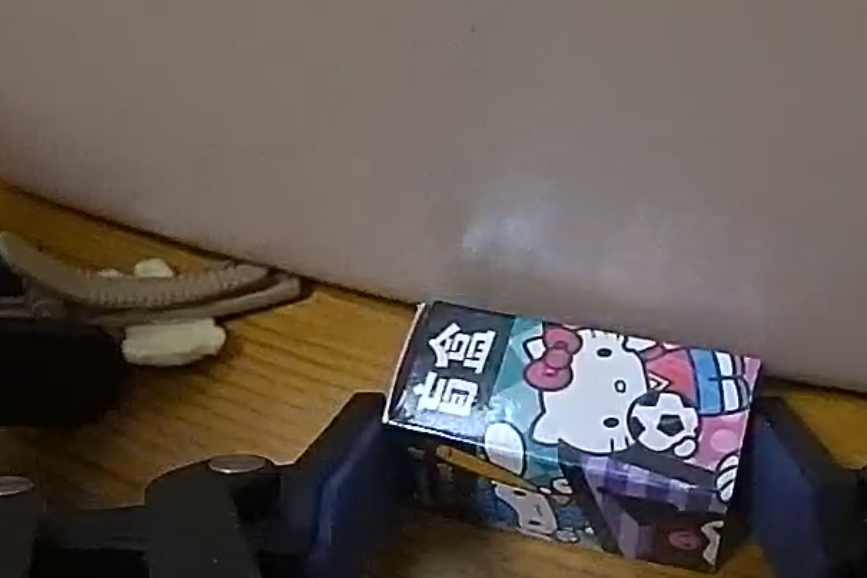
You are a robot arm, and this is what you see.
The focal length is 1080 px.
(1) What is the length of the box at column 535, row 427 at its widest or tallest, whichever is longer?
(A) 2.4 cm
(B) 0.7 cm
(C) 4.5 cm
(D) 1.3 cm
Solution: C
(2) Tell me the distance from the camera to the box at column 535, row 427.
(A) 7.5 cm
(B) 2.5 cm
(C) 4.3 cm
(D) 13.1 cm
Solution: D
